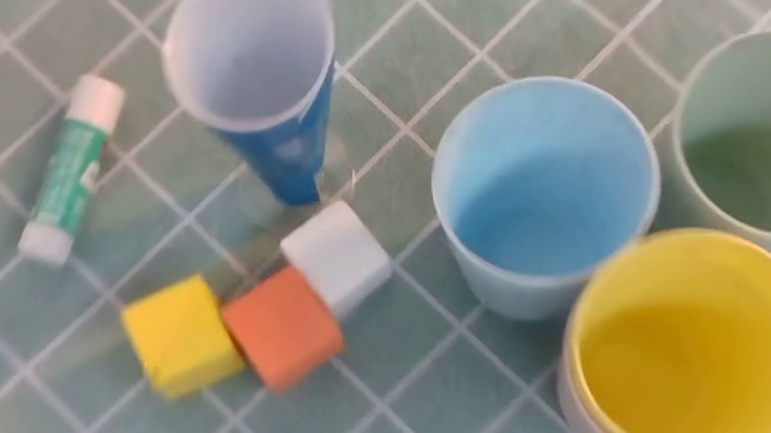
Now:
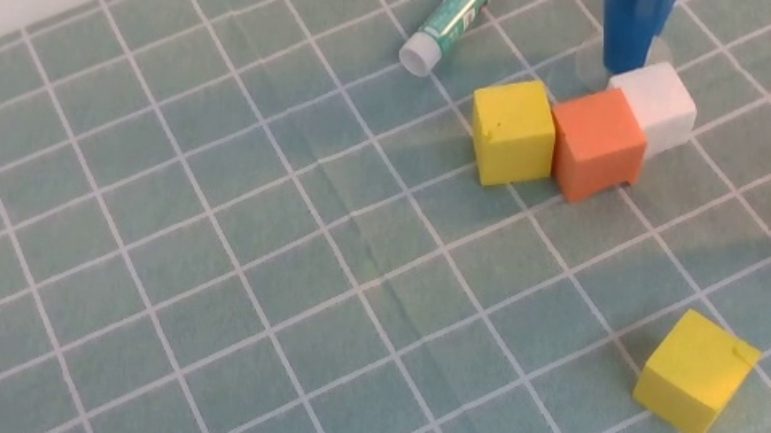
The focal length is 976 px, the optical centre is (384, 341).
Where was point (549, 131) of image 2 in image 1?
[225, 346]
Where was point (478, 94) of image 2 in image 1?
[128, 315]
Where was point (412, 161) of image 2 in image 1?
[82, 386]
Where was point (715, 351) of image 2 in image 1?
out of view
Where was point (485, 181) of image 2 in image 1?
[174, 395]
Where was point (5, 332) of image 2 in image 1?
out of view
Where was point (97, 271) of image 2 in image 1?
out of view
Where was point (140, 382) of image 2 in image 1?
out of view
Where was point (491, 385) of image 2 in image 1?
out of view
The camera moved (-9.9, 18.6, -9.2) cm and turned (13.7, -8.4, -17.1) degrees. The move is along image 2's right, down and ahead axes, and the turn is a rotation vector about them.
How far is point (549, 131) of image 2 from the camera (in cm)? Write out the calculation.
Same point in image 1: (225, 346)
Lens distortion: small
With the camera's turn undone = (225, 346) rotated by (-13.7, 8.4, 17.1) degrees = (336, 553)
Disparity in y = 553 - 131 = 422 px
Pixels from centre = 553 - 341 = 212 px
Depth = (focal length × move down - pixels from centre × move ahead) / disparity = (976 × 18.6 - 212 × (-9.2)) / 422 = (18153.6 - (-1950.4)) / 422 = 20104 / 422 = 47.6 cm
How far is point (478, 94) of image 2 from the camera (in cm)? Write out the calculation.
Same point in image 1: (128, 315)
Lens distortion: small
With the camera's turn undone = (128, 315) rotated by (-13.7, 8.4, 17.1) degrees = (256, 493)
Disparity in y = 493 - 94 = 399 px
Pixels from centre = 493 - 341 = 152 px
Depth = (focal length × move down - pixels from centre × move ahead) / disparity = (976 × 18.6 - 152 × (-9.2)) / 399 = (18153.6 - (-1398.4)) / 399 = 19552 / 399 = 49.0 cm
